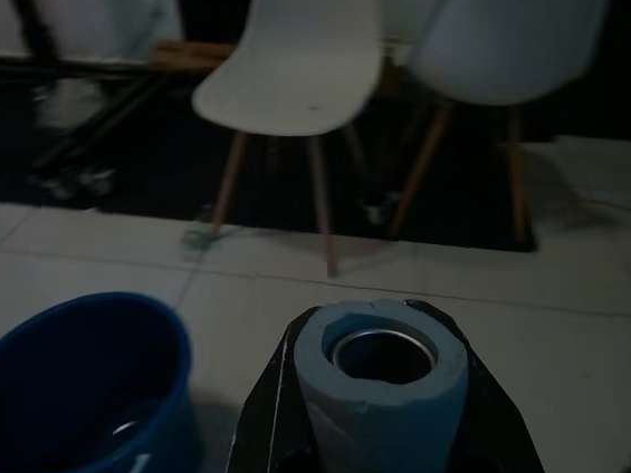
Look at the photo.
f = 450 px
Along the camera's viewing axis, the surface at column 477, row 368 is 2.9 in out.
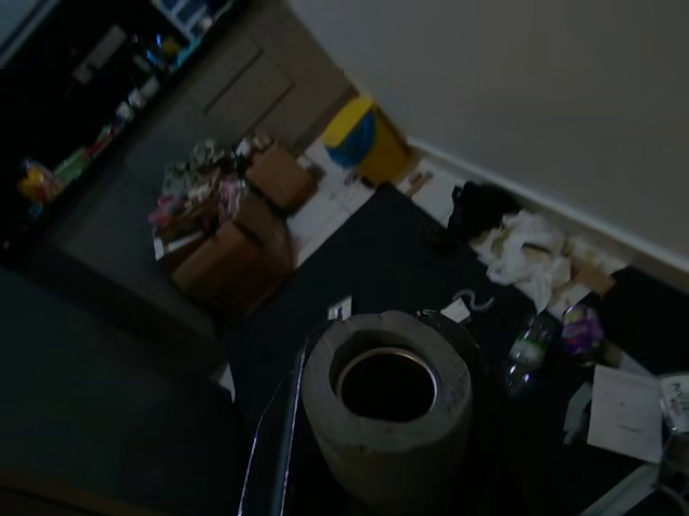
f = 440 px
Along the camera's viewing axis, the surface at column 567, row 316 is 34.0 in out.
